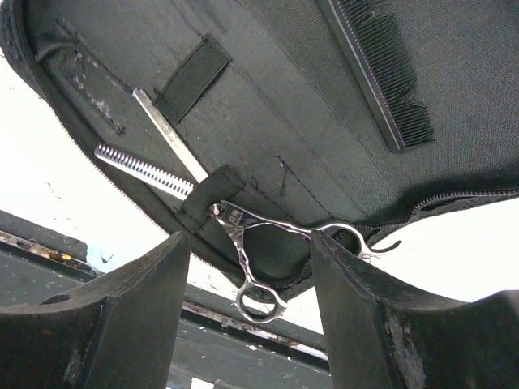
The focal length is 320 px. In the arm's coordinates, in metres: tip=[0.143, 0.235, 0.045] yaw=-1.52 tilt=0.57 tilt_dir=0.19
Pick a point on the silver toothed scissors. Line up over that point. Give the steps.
Silver toothed scissors: at (233, 218)
Where the gripper would land: (255, 216)
Gap right in the image ≈ -0.012 m
Gap up in the image ≈ -0.001 m
Image right, in the arm's axes = (cos(yaw), sin(yaw)) = (cos(-1.52), sin(-1.52)) = (0.051, -0.999)
Image up, in the arm's axes = (-sin(yaw), cos(yaw)) = (0.999, 0.051)
Move = gap right × image right + gap up × image up = -0.012 × (0.051, -0.999) + (-0.001) × (0.999, 0.051) = (-0.002, 0.012) m
Target = tip + move = (0.143, 0.235) + (-0.002, 0.012) = (0.141, 0.247) m
Length of the move = √((-0.002)² + 0.012²) = 0.012 m
Already lined up (within 0.02 m)? 0.012 < 0.02, so yes
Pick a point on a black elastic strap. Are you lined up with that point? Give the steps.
Black elastic strap: at (203, 66)
Where the gripper would land: (255, 216)
Gap right in the image ≈ -0.024 m
Gap up in the image ≈ 0.077 m
Image right, in the arm's axes = (cos(yaw), sin(yaw)) = (cos(-1.52), sin(-1.52)) = (0.051, -0.999)
Image up, in the arm's axes = (-sin(yaw), cos(yaw)) = (0.999, 0.051)
Move = gap right × image right + gap up × image up = -0.024 × (0.051, -0.999) + 0.077 × (0.999, 0.051) = (0.076, 0.028) m
Target = tip + move = (0.143, 0.235) + (0.076, 0.028) = (0.219, 0.263) m
Length of the move = √(0.076² + 0.028²) = 0.081 m
Lined up (within 0.02 m)? 0.081 ≥ 0.02, so no
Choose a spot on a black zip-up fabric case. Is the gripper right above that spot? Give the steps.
Black zip-up fabric case: at (249, 77)
Where the gripper would land: (255, 216)
Gap right in the image ≈ -0.001 m
Gap up in the image ≈ 0.072 m
Image right, in the arm's axes = (cos(yaw), sin(yaw)) = (cos(-1.52), sin(-1.52)) = (0.051, -0.999)
Image up, in the arm's axes = (-sin(yaw), cos(yaw)) = (0.999, 0.051)
Move = gap right × image right + gap up × image up = -0.001 × (0.051, -0.999) + 0.072 × (0.999, 0.051) = (0.072, 0.005) m
Target = tip + move = (0.143, 0.235) + (0.072, 0.005) = (0.215, 0.240) m
Length of the move = √(0.072² + 0.005²) = 0.072 m
Lined up (within 0.02 m)? 0.072 ≥ 0.02, so no
